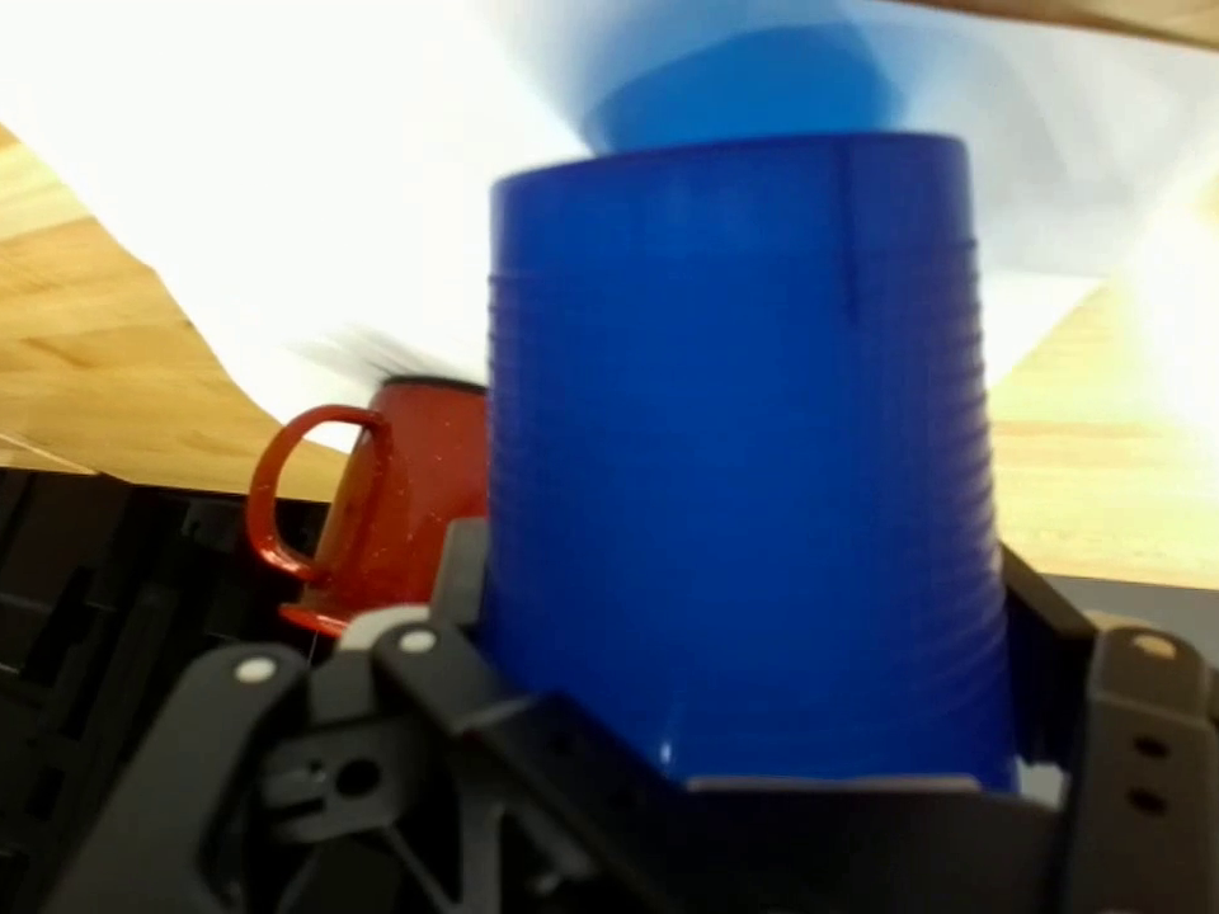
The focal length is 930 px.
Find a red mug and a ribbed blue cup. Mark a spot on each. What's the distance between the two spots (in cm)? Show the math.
Red mug: at (412, 486), depth ≈ 27.8 cm
Ribbed blue cup: at (744, 582), depth ≈ 10.7 cm
Offset in the image plane ≈ 6.3 cm
Depth offset = 27.8 - 10.7 = 17.1 cm
Straight-line distance = √(offset in the image plane² + depth offset²) = √(6.3² + 17.1²) = 18.2 cm
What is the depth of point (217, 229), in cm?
22.6
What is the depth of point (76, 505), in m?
1.351
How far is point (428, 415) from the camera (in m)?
0.284
